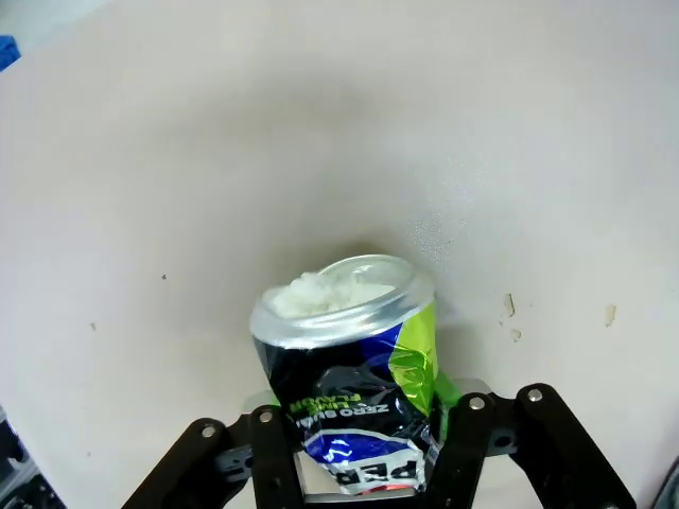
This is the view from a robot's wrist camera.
| estimated depth of the dark can at pixel (350, 371) (inches) | 4.1 |
| the point at (451, 141)/the point at (123, 485) farther from lens | point at (123, 485) |
| sensor-to-point at (489, 84) distance (inches) | 5.2 |
| camera depth of the point at (492, 473) (inches) | 7.0 |
